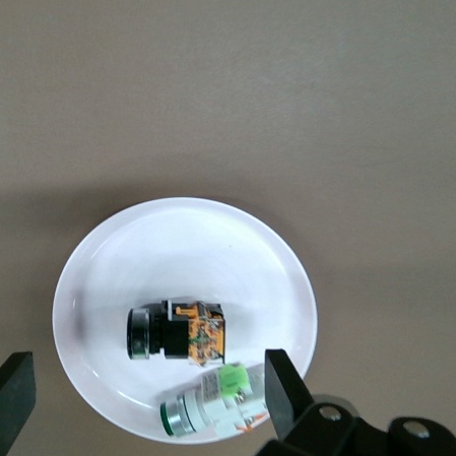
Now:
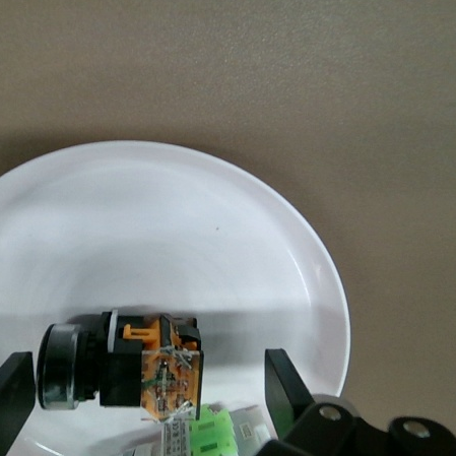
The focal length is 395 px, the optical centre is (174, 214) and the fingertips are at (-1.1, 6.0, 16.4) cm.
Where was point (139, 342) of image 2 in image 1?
[186, 316]
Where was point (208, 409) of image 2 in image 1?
[231, 365]
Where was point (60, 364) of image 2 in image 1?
[140, 330]
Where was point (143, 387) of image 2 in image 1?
[190, 342]
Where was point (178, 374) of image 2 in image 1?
[210, 334]
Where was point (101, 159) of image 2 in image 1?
[158, 208]
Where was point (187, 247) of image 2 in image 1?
[212, 258]
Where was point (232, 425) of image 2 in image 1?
[246, 373]
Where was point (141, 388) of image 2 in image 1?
[188, 343]
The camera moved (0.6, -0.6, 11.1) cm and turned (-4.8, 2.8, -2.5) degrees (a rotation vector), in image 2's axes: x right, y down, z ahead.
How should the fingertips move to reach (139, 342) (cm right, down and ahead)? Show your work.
In image 1: (186, 316)
Lens distortion: small
Corrected for the turn = (186, 316) rotated by (4.8, -2.8, 2.5) degrees = (163, 281)
Shift in y = 281 - 342 = -61 px
Pixels from centre = 281 - 214 = 67 px
Depth = (focal length * move down - pixels from centre * move ahead) / shift = (395 * (-0.6) - 67 * 11.1) / (-61) = (-237 - 743.7) / (-61) = -980.7 / (-61) = 16.1 cm
Right of the camera = (x - centre x) * depth / focal length = (139 - 174) * 16.1 / 395 = -1.4 cm
Down from the camera = (y - centre y) * depth / focal length = (342 - 214) * 16.1 / 395 = 5.2 cm
From the fingertips = (right, down, depth) - fingertips = (-1.4, 5.2, 16.1) - (-1.1, 6.0, 16.4) = (-0.3, -0.8, -0.3) cm
Between the fingers? yes
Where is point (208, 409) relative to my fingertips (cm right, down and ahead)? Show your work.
In image 1: (231, 365)
Lens distortion: small
Corrected for the turn = (231, 365) rotated by (4.8, -2.8, 2.5) degrees = (204, 329)
Shift in y = 329 - 409 = -80 px
Pixels from centre = 329 - 214 = 115 px
Depth = (focal length * move down - pixels from centre * move ahead) / shift = (395 * (-0.6) - 115 * 11.1) / (-80) = (-237 - 1276.5) / (-80) = -1513.5 / (-80) = 18.9 cm
Right of the camera = (x - centre x) * depth / focal length = (208 - 174) * 18.9 / 395 = 1.6 cm
Down from the camera = (y - centre y) * depth / focal length = (409 - 214) * 18.9 / 395 = 9.3 cm
From the fingertips = (right, down, depth) - fingertips = (1.6, 9.3, 18.9) - (-1.1, 6.0, 16.4) = (2.7, 3.3, 2.5) cm
Between the fingers? no
